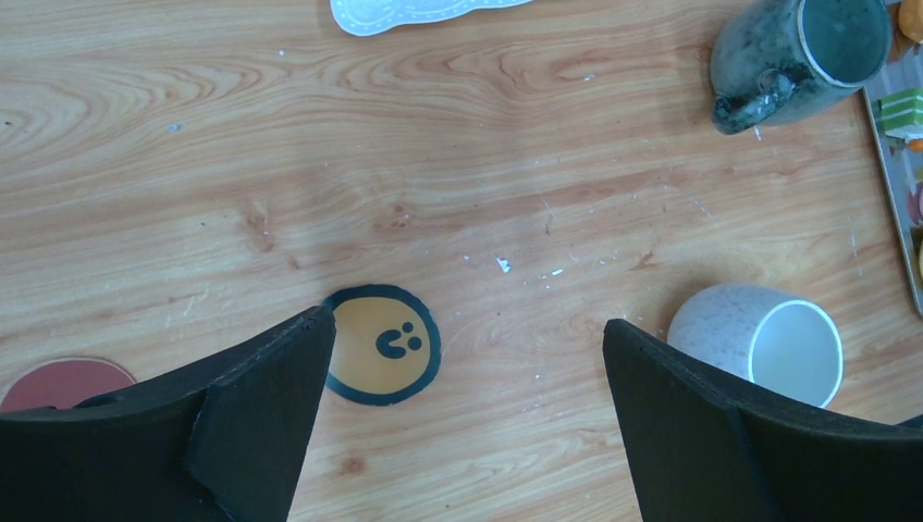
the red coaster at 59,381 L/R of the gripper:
left
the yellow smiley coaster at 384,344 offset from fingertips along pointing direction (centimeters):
8.3
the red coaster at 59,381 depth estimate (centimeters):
27.7
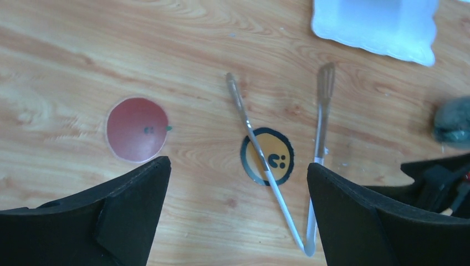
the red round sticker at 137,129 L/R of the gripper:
left
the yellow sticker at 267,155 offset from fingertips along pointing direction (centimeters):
12.8
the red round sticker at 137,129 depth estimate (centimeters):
32.0
